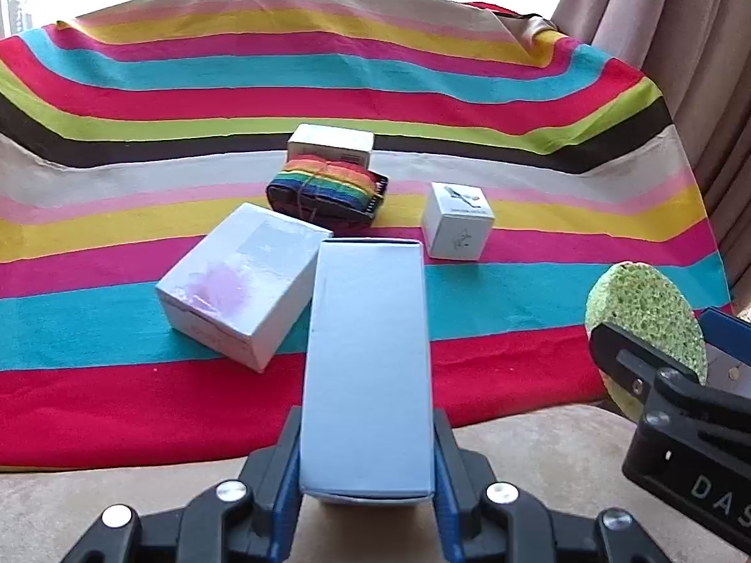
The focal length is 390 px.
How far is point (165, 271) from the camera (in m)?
0.236
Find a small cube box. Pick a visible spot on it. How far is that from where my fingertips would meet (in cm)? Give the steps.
Where the fingertips would meet: pixel (367, 417), depth ≈ 13.1 cm
Small cube box: pixel (457, 219), depth ≈ 25.2 cm
Forward = object depth − fingertip depth = 25.2 − 13.1 = 12.1 cm
Right of the fingertips ≈ 6.0 cm
Down from the fingertips ≈ -9.9 cm
Straight-line distance = √(forward² + right² + down²) = √(12.1² + 6.0² + (-9.9)²) = 16.7 cm
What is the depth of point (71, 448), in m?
0.150
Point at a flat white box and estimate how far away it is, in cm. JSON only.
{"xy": [332, 142], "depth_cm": 29.4}
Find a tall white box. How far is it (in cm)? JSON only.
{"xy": [367, 365], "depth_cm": 10.5}
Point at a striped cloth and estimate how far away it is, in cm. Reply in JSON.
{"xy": [121, 326], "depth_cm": 20.4}
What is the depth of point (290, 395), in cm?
19.5
